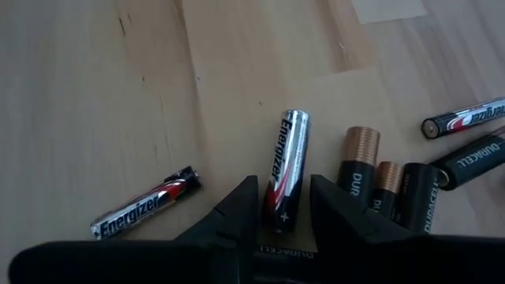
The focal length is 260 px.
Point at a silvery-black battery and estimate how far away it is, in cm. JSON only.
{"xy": [286, 174], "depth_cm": 10.1}
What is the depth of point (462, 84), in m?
0.133
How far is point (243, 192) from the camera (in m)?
0.088
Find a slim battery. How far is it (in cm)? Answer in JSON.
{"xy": [453, 121], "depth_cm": 11.7}
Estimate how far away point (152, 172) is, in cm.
11.1
